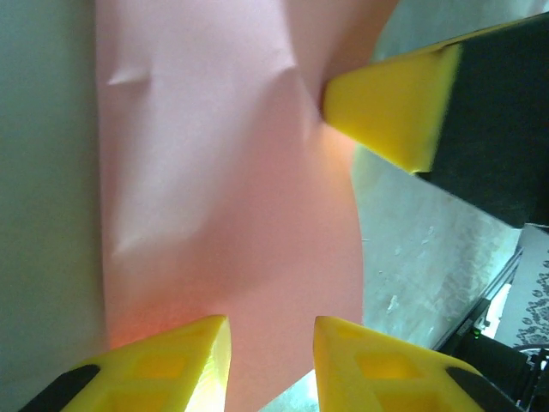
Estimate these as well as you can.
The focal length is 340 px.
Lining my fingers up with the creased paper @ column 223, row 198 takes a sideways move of 1.4 centimeters to the left.
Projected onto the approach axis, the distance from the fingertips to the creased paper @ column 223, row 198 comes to 1.8 centimeters.
